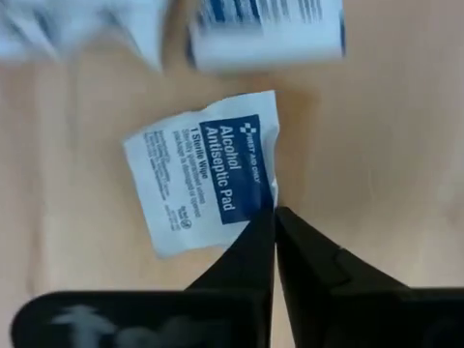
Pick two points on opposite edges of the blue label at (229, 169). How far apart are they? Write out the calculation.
Physical size: about 1.6 cm
Edge pixels: (211, 173), (264, 164)
Size in the image = sqrt((264 - 211)^2 + (173 - 164)^2) = 54 px
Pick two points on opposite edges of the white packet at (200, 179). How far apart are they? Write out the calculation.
Physical size: about 4.4 cm
Edge pixels: (140, 198), (274, 157)
Size in the image = sqrt((274 - 140)^2 + (198 - 157)^2) = 140 px
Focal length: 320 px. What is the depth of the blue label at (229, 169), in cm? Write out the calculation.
Depth = focal length * physical size / size in the image = 320 * 1.6 / 54 = 9.5 cm
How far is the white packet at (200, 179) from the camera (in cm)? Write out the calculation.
Depth = focal length * physical size / size in the image = 320 * 4.4 / 140 = 10.1 cm
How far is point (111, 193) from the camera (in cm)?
10.2
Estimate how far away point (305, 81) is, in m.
0.088
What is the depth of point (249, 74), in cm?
8.8
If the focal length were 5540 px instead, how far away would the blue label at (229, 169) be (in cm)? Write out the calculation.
Depth = focal length * physical size / size in the image = 5540 * 1.6 / 54 = 164.1 cm
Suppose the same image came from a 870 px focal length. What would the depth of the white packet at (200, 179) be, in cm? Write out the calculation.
Depth = focal length * physical size / size in the image = 870 * 4.4 / 140 = 27.3 cm
